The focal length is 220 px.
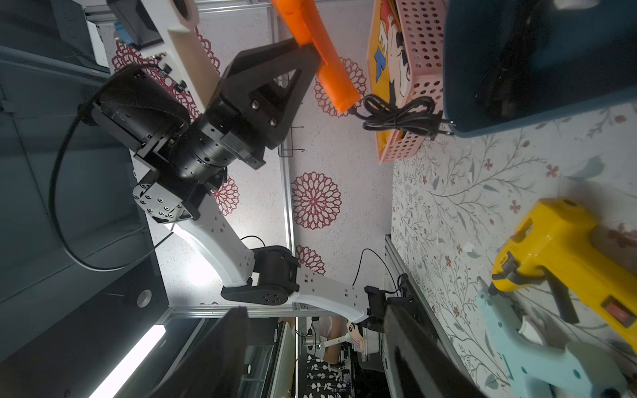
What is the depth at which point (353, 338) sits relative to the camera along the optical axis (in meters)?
1.12

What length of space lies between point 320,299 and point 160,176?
0.40 meters

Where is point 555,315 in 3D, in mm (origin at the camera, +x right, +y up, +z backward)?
(228, -107, -212)

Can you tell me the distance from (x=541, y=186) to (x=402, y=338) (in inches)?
9.61

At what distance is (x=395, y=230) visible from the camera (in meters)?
0.73

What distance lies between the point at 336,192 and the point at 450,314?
502 mm

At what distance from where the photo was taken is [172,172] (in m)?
0.28

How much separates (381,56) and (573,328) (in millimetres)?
533

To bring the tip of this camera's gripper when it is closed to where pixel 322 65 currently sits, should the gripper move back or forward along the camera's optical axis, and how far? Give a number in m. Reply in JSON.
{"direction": "forward", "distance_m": 0.096}

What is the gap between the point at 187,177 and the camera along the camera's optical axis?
281mm

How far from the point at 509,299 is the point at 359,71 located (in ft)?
2.19

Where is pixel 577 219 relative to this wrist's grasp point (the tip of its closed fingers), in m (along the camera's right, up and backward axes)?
(0.205, 0.033, -0.079)

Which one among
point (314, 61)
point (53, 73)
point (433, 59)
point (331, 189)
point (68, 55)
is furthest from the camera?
point (68, 55)

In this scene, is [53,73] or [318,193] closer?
[318,193]

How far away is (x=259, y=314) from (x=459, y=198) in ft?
2.98

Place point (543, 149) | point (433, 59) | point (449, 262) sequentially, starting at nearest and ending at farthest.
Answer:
1. point (543, 149)
2. point (433, 59)
3. point (449, 262)

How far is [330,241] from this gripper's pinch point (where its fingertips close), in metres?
0.80

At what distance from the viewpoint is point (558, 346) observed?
0.21 metres

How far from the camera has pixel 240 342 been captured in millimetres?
91

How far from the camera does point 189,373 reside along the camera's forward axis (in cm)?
6.2

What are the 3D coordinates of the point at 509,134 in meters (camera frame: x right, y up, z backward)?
(0.224, 0.065, -0.257)

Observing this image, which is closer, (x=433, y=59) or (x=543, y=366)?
(x=543, y=366)

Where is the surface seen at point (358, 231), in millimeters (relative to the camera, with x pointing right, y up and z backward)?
(164, -132, -863)

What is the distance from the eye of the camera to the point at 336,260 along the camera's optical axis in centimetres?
90.3

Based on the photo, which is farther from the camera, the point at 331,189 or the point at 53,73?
the point at 53,73

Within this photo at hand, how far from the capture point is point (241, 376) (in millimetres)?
92

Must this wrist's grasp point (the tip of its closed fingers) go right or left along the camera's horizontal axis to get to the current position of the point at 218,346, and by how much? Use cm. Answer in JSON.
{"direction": "left", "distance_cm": 3.3}
